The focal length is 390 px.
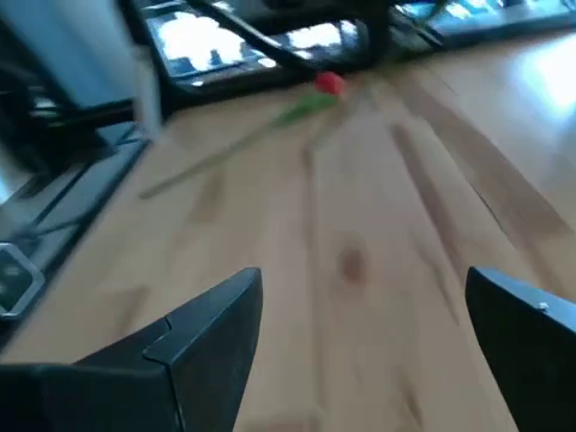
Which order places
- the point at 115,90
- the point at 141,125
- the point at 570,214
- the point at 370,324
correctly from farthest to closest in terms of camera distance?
the point at 115,90 > the point at 141,125 > the point at 570,214 > the point at 370,324

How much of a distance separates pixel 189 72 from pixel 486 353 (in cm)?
67.2

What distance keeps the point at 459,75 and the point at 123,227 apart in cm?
46.5

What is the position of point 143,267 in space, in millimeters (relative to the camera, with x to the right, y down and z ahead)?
(-117, 42, 335)

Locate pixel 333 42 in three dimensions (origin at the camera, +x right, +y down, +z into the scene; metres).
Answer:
(0.081, -0.308, 0.687)

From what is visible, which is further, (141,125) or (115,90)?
(115,90)

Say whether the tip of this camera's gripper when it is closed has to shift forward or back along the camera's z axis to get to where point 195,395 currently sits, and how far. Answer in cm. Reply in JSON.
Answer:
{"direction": "back", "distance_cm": 3.8}

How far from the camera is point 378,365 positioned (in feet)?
0.67

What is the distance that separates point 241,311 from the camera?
0.09 metres

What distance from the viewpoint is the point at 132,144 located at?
1.951ft

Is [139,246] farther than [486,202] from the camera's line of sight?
Yes

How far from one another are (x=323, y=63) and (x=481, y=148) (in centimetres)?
35.0

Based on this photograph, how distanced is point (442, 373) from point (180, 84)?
610mm

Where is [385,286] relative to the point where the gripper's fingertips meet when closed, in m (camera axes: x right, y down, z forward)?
(0.040, 0.027, 0.141)

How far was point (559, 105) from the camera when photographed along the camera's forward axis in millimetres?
384

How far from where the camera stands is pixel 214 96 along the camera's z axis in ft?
2.18

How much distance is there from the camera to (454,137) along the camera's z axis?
384mm

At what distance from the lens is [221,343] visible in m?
0.08

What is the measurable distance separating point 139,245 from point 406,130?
29.5 centimetres

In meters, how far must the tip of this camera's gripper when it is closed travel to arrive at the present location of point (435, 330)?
0.13

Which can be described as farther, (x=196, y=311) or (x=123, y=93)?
(x=123, y=93)

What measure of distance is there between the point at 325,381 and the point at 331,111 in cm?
39.0

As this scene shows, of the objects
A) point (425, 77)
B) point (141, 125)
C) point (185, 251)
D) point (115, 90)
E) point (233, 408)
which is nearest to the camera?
point (233, 408)

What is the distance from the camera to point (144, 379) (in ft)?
0.18

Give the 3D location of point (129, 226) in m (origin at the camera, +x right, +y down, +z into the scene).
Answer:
(-0.152, 0.010, 0.396)

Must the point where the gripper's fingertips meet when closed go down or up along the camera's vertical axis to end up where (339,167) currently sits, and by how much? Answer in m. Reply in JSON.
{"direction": "up", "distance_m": 0.068}

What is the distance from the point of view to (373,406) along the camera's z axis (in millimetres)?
188
